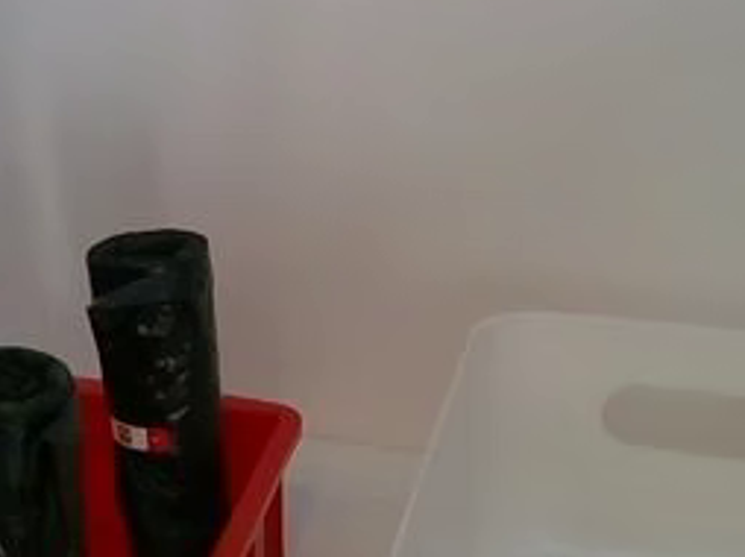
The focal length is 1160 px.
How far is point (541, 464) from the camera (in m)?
0.51
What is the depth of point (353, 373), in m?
0.61
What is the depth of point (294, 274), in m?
0.60
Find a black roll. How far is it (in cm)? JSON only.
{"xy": [151, 279], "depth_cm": 42.5}
